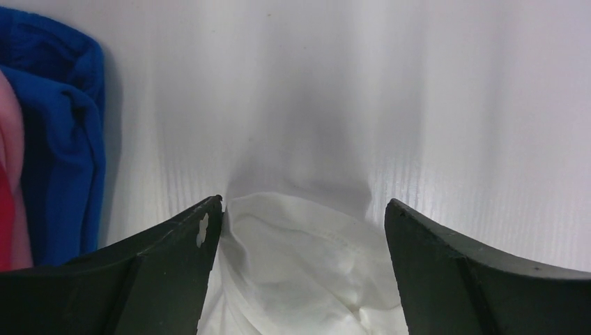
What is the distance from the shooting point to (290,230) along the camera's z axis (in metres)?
0.17

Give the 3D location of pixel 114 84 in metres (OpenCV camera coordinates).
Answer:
(-0.096, -0.043, 0.155)

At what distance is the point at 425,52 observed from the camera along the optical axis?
159 mm

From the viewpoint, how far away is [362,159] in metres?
0.16

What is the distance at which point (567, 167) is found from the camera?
6.65 inches

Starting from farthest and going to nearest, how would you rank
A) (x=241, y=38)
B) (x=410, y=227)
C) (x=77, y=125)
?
(x=241, y=38)
(x=77, y=125)
(x=410, y=227)

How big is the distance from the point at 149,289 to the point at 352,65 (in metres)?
0.14

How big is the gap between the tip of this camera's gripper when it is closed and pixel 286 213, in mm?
19

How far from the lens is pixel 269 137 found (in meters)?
0.16

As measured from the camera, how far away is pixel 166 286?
3.60 inches

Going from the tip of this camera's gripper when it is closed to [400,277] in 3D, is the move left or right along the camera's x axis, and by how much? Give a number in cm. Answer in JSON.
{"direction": "right", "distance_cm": 4.1}

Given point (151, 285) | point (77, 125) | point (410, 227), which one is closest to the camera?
point (151, 285)

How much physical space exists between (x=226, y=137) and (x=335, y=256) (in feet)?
0.29

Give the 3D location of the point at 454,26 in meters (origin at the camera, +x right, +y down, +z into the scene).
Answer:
(0.082, -0.074, 0.158)

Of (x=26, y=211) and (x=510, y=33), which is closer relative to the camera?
(x=26, y=211)

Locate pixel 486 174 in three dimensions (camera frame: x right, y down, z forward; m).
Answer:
(0.104, 0.004, 0.167)

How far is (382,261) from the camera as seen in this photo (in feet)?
0.56

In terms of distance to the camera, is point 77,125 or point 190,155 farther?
point 190,155

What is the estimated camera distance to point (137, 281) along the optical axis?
0.08m

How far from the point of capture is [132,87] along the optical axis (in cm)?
15.5

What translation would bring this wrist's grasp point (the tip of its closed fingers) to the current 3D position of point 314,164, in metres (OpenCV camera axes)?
(0.008, -0.021, 0.014)

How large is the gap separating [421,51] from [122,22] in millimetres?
156

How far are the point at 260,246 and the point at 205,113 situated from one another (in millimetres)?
78

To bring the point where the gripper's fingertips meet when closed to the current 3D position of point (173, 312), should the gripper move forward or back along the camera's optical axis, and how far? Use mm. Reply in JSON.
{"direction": "back", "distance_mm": 53}

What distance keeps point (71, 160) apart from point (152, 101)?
0.05 metres

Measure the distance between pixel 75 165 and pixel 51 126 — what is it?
0.02 metres

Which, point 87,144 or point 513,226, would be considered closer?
point 87,144
